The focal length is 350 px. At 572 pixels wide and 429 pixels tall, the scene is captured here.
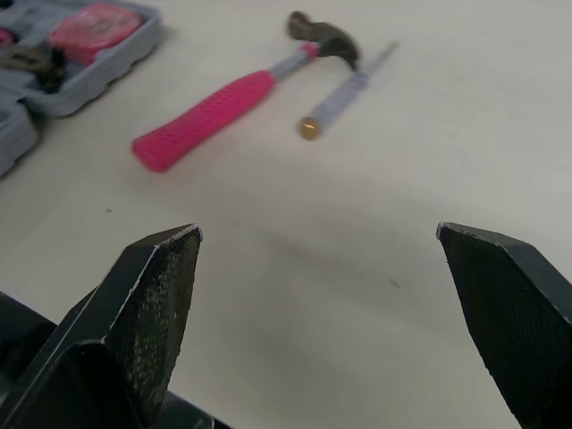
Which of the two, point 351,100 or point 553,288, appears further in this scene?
point 351,100

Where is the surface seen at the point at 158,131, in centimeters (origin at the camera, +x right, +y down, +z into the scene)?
(-7.1, -4.6, 19.9)

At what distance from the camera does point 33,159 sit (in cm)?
20.3

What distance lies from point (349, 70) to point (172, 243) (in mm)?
208

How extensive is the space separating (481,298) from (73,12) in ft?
1.112

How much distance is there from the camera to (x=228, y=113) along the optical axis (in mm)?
214

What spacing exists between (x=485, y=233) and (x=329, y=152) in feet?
0.407

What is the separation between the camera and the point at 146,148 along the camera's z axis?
0.630 feet

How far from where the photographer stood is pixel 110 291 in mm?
61

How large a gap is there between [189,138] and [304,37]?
13.0 cm

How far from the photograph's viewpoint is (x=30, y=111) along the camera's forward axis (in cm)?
22.1

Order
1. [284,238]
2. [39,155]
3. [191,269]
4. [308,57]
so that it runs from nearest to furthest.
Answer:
[191,269]
[284,238]
[39,155]
[308,57]

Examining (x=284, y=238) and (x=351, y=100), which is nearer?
(x=284, y=238)

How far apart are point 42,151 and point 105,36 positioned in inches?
3.72

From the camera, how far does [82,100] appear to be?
0.226 meters

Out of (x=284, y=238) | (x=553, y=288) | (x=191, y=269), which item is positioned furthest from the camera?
(x=284, y=238)

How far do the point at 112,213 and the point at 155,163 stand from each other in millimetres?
35

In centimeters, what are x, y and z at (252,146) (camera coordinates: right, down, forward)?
(-1.8, -3.9, 20.3)

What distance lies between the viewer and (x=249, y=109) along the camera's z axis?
0.223m

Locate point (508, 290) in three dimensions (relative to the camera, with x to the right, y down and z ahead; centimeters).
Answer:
(4.5, 1.5, 6.9)

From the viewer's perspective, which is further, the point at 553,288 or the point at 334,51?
the point at 334,51

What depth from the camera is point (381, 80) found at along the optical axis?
0.234 metres

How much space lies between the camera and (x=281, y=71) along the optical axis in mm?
237
